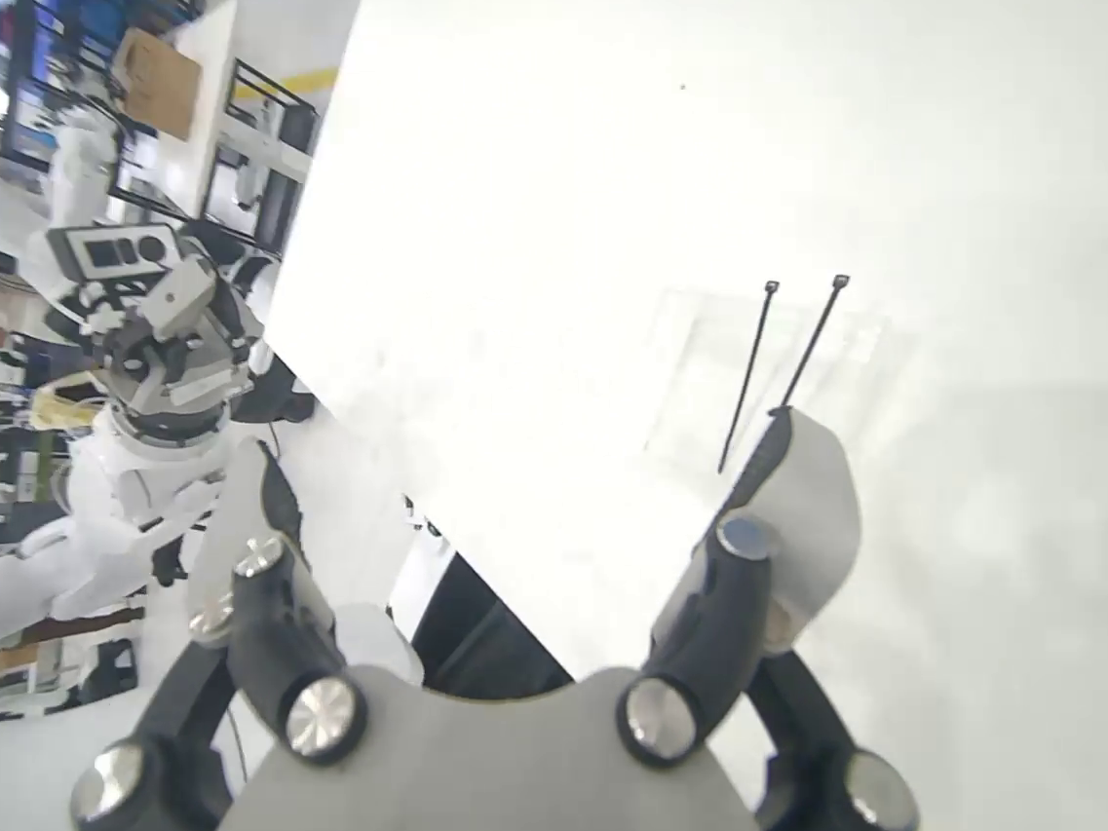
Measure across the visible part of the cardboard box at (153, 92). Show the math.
Real span ≈ 23.5 cm
Edge pixels: (140, 122), (173, 47)
Apparent span = sqrt((173 - 140)^2 + (122 - 47)^2) = 82 px
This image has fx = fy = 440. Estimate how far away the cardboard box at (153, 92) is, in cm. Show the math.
Distance = focal length * real span / apparent span = 440 * 23.5 / 82 = 126.1 cm
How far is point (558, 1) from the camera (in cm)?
34.0
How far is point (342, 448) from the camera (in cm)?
185.8
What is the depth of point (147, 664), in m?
3.638
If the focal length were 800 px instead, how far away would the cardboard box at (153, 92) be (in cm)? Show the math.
Distance = focal length * real span / apparent span = 800 * 23.5 / 82 = 229.3 cm
